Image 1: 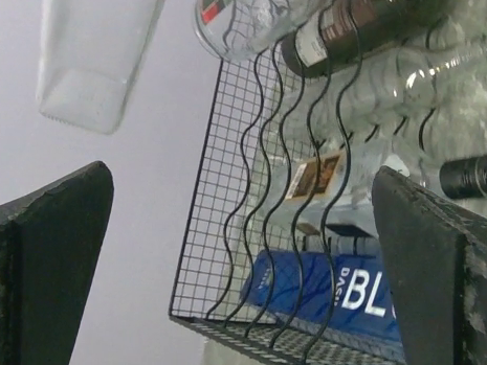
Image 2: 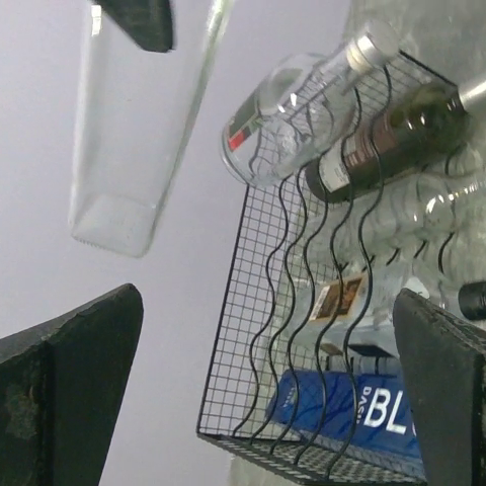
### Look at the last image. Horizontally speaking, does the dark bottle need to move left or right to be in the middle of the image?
Left

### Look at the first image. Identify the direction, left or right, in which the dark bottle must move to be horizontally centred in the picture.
Left

